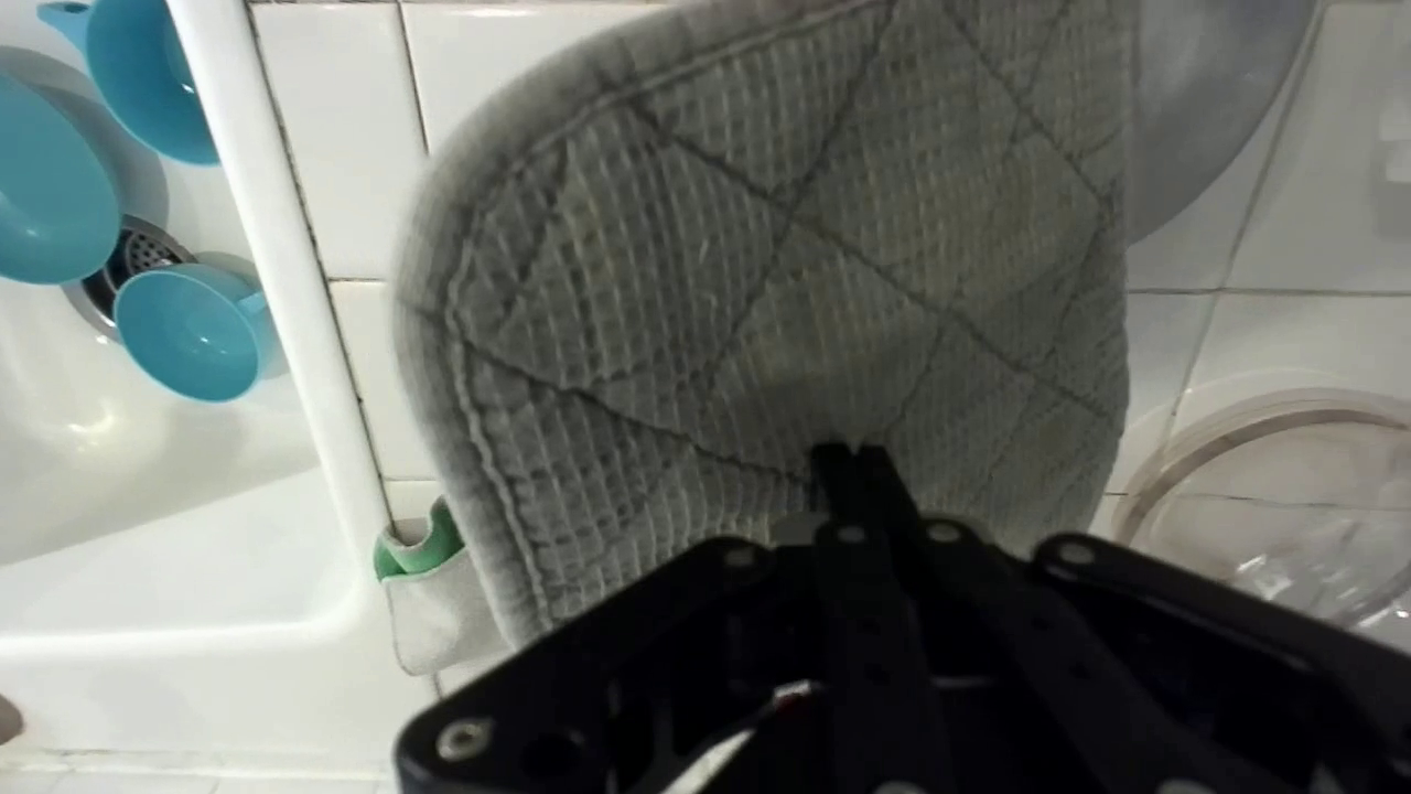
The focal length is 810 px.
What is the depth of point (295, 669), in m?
0.51
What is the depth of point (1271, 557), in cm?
42.5
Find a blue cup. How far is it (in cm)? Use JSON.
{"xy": [193, 321], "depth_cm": 58.1}
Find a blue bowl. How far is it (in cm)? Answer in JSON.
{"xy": [61, 216], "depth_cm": 53.5}
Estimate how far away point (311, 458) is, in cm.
64.3
